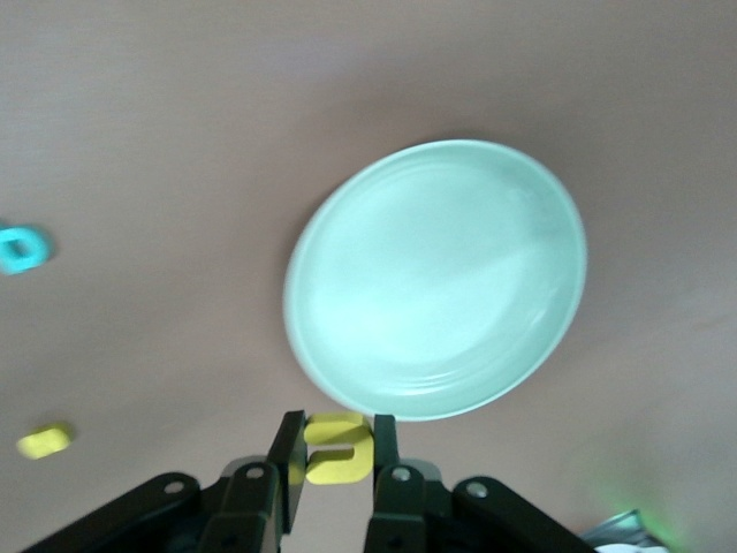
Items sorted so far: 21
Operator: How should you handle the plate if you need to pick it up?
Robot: Grip it gently by the rim and keep it level as I lift it.
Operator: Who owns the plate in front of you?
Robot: I can't tell who owns it from a photo.
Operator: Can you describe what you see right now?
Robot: I see a pale mint-green plate on a greyish-brown surface, a yellow piece held between my black gripper fingers, small blue and yellow objects on the left, and something partly visible at the lower right.
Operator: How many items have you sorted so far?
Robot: 21 items.
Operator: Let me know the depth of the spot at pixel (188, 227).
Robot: roughly 263 mm
